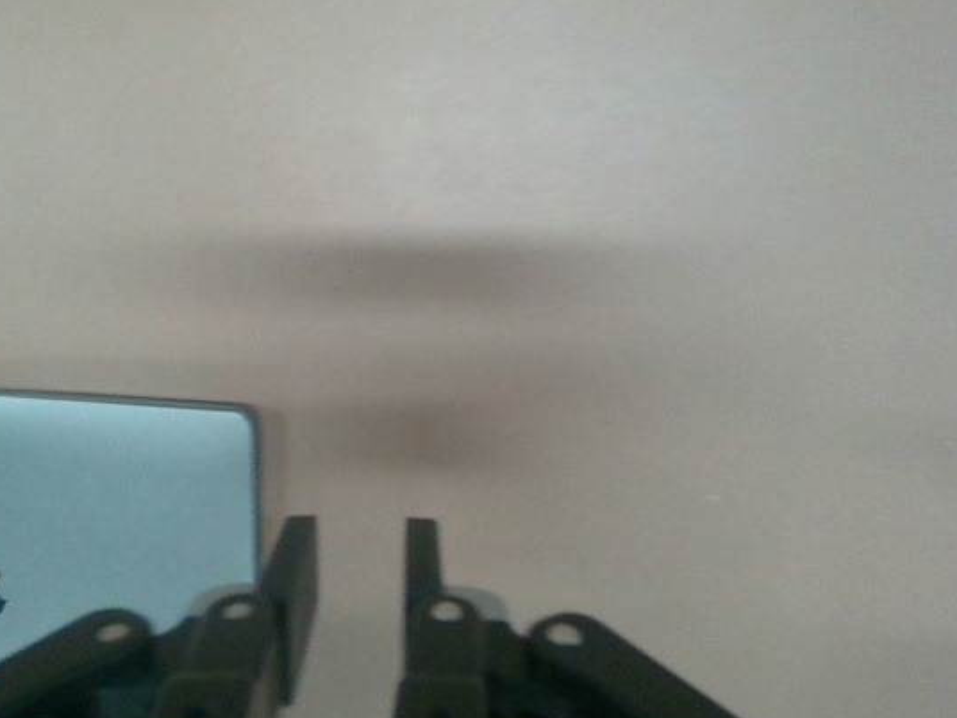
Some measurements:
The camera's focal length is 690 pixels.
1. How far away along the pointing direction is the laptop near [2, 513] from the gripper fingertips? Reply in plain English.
The laptop near [2, 513] lies ahead of the gripper tips, along the gripper axis, by 0.191 m.
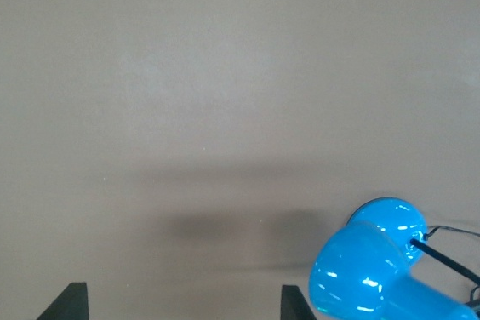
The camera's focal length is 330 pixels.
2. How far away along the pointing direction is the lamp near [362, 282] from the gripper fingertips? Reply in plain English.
The lamp near [362, 282] lies ahead of the gripper tips, along the gripper axis, by 0.145 m.
